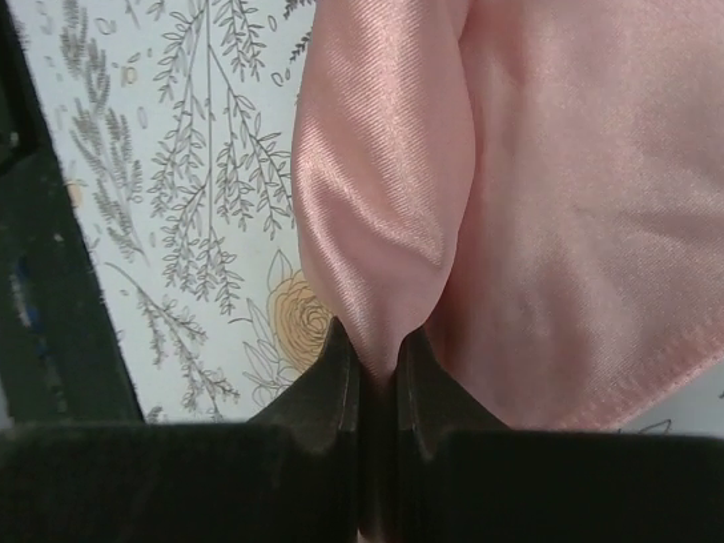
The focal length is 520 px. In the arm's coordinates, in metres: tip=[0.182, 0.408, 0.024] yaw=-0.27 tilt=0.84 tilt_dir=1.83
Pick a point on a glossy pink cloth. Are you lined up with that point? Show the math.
Glossy pink cloth: pixel (554, 168)
Going straight down, the gripper lands at: (397, 323)
Offset right in the image ≈ 0.044 m
Offset up in the image ≈ 0.046 m
Image right, in the arm's axes = (cos(yaw), sin(yaw)) = (cos(-0.27), sin(-0.27)) = (0.964, -0.267)
Image up, in the arm's axes = (-sin(yaw), cos(yaw)) = (0.267, 0.964)
Move = offset right × image right + offset up × image up = 0.044 × (0.964, -0.267) + 0.046 × (0.267, 0.964) = (0.055, 0.033) m
Target = tip + move = (0.182, 0.408) + (0.055, 0.033) = (0.237, 0.441) m
Length of the move = √(0.055² + 0.033²) = 0.064 m
Lined up (within 0.02 m)? 0.064 ≥ 0.02, so no
